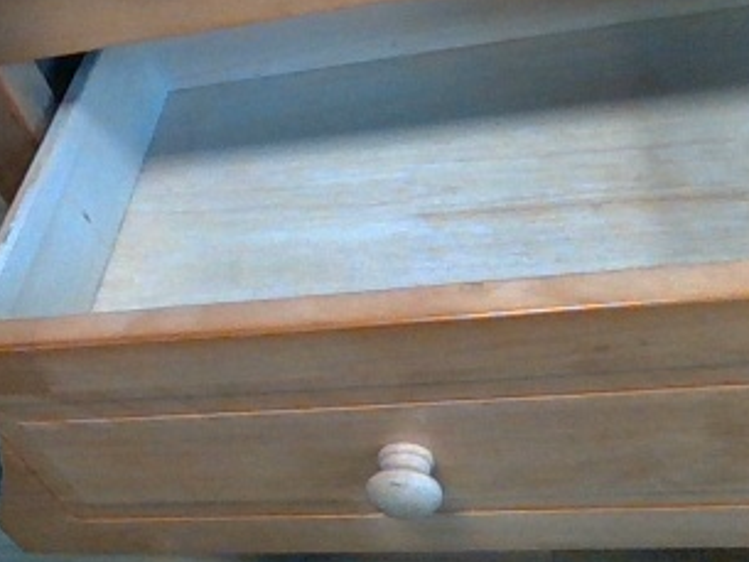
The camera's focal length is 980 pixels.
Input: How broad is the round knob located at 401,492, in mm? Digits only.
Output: 21
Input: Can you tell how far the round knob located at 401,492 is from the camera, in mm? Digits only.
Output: 317
